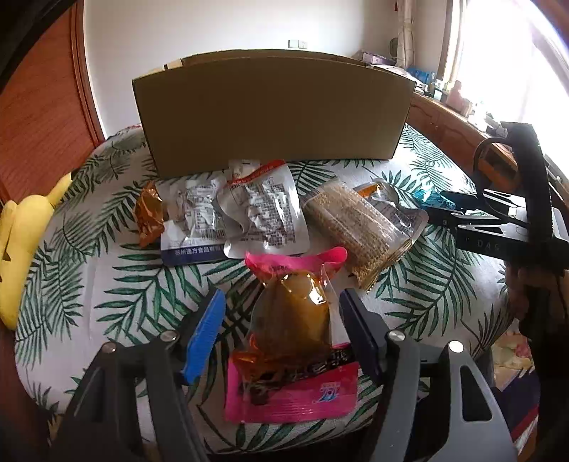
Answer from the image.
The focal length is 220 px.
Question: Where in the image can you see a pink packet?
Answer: x=290, y=404

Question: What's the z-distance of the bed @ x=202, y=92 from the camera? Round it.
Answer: I don't see a bed.

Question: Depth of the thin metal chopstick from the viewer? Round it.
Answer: I can't see the thin metal chopstick here.

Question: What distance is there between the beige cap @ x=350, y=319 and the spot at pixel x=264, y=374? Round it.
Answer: This image doesn't seem to have a beige cap in it.

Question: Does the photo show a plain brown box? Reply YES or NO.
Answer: YES

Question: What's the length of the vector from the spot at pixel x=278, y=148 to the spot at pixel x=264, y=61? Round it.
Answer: 10 cm

